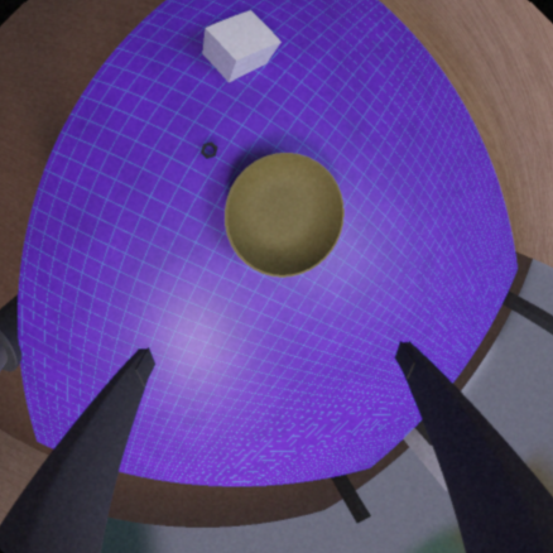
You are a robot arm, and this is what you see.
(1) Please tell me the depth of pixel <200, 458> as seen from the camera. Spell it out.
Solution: fifteen inches
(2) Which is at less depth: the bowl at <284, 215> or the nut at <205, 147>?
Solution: the nut
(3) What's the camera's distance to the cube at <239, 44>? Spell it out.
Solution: six inches
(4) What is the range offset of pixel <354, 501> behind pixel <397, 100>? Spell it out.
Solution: forty-three inches
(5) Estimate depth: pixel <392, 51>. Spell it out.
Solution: nine inches
